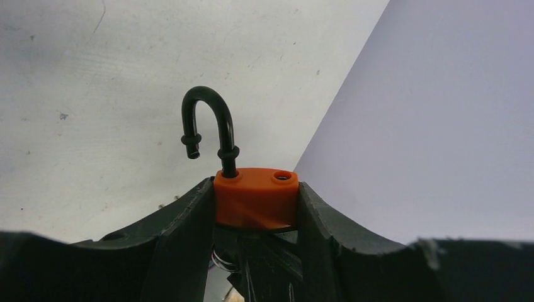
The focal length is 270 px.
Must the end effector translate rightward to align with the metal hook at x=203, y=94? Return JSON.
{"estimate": false}

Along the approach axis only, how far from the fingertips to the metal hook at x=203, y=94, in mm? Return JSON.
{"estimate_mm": 17}

